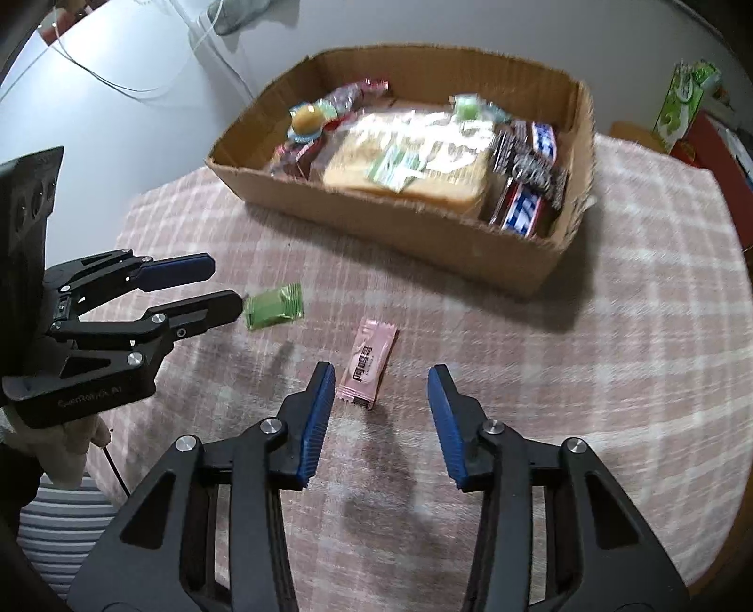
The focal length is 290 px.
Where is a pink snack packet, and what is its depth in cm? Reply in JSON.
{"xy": [359, 383], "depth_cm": 15.6}
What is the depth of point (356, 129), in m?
0.180
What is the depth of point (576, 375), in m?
0.128
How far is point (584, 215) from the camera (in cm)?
15.5
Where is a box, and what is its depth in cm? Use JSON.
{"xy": [424, 75], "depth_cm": 19.6}
